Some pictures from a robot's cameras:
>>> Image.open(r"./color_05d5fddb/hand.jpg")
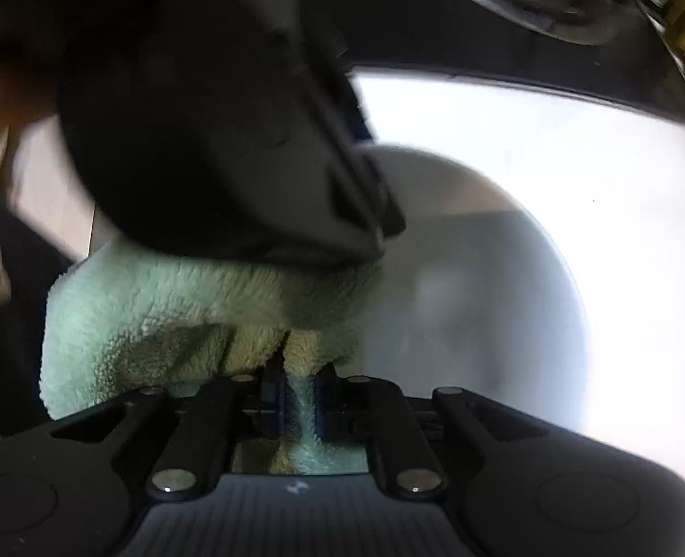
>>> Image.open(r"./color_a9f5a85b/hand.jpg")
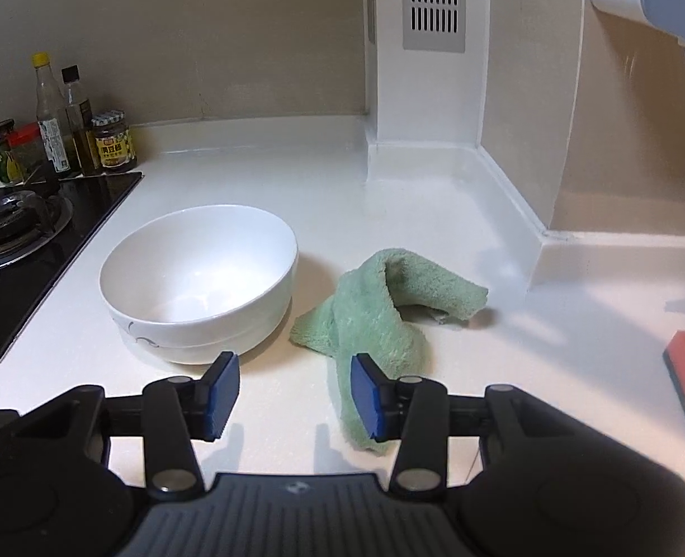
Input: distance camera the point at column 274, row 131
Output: The z-distance from the camera to the point at column 274, row 131 is 64.7cm.
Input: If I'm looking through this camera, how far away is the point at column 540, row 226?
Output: The depth of the point at column 540, row 226 is 36.0cm.
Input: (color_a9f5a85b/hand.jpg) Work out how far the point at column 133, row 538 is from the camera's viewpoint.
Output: The estimated depth of the point at column 133, row 538 from the camera is 4.1cm.
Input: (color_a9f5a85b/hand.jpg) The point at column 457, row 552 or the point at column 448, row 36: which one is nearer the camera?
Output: Measured from the camera, the closer of the point at column 457, row 552 and the point at column 448, row 36 is the point at column 457, row 552.
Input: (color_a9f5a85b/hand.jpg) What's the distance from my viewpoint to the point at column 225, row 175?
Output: The camera depth at the point at column 225, row 175 is 57.2cm.
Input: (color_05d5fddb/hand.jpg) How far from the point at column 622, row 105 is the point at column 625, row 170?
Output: The segment joining the point at column 625, row 170 and the point at column 622, row 105 has a length of 6.1cm.
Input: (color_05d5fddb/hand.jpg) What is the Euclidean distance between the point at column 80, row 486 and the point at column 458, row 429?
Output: The distance from the point at column 80, row 486 to the point at column 458, row 429 is 6.6cm.
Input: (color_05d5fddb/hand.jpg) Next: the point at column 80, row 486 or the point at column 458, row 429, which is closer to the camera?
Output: Out of the point at column 80, row 486 and the point at column 458, row 429, closest to the camera is the point at column 80, row 486.
